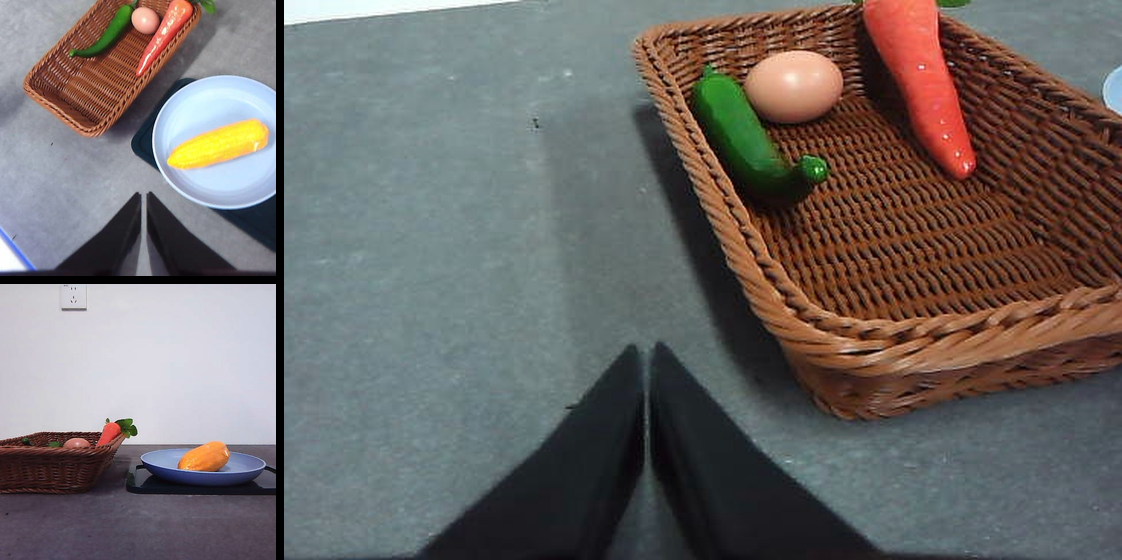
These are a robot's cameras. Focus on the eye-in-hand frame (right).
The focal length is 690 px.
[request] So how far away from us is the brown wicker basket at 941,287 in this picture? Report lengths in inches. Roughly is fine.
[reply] Approx. 12 inches.
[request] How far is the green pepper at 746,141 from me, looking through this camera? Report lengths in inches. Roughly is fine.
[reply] Approx. 14 inches.
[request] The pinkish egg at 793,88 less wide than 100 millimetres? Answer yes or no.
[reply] Yes.
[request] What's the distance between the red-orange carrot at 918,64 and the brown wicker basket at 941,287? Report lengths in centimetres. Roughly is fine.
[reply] Approx. 14 centimetres.
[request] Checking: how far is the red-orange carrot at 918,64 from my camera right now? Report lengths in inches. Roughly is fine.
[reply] Approx. 15 inches.
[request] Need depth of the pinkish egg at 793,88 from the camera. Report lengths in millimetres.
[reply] Approx. 405 millimetres.
